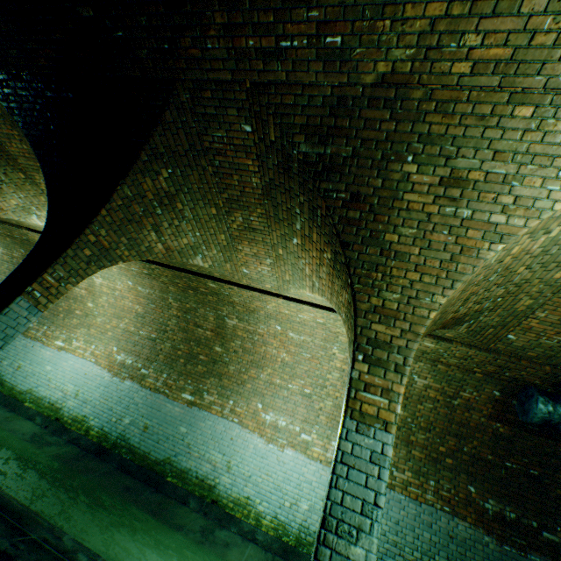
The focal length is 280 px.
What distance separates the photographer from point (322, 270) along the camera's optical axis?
4.32 meters

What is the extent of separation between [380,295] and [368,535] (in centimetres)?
207

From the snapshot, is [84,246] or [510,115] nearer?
[510,115]

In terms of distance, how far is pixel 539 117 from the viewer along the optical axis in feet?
8.01

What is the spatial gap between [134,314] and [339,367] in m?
6.58

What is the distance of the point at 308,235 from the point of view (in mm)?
4148

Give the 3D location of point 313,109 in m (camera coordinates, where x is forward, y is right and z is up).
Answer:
(3.04, 0.36, 1.86)

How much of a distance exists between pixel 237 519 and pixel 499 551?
17.1 ft

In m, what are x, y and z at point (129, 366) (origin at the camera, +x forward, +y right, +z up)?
(8.47, -4.57, -2.61)

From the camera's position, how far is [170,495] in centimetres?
639

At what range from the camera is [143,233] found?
5.00 meters

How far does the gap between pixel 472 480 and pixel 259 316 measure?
5.96m

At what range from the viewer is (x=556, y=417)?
4535 mm

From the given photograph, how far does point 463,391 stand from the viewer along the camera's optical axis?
6223 millimetres

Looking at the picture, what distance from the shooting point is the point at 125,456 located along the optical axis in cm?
705

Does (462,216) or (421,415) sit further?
(421,415)

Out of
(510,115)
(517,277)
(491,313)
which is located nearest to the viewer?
(510,115)

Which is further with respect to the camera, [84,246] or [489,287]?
[84,246]

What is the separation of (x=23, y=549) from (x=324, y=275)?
4066 millimetres

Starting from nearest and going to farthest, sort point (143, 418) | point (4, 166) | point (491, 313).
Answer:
point (491, 313), point (4, 166), point (143, 418)

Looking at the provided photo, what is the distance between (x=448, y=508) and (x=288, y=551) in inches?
135

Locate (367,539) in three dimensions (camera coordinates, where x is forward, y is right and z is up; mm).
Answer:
(2107, 655, -1946)

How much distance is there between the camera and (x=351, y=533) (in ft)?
7.01
